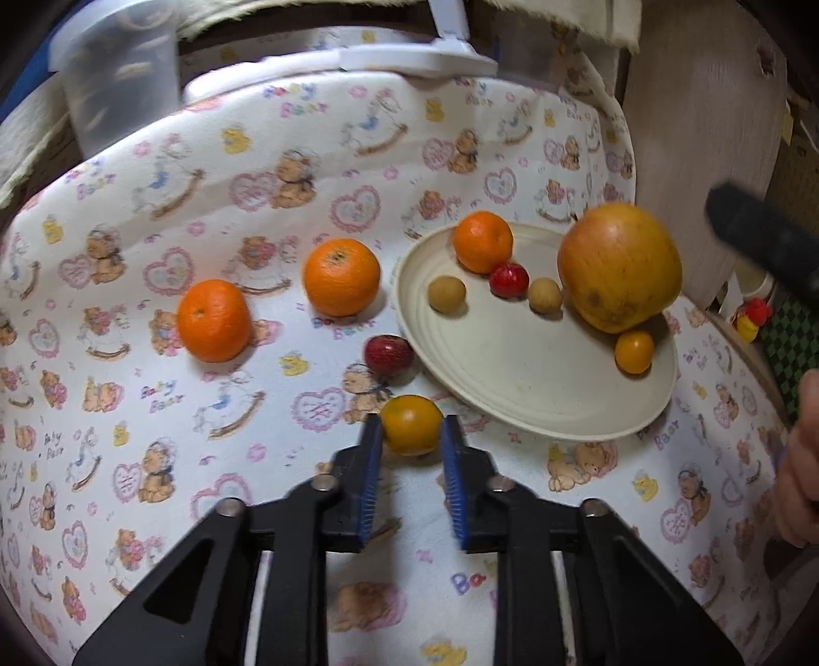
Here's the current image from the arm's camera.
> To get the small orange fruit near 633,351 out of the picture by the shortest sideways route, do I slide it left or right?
right
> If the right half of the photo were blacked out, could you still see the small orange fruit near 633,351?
no
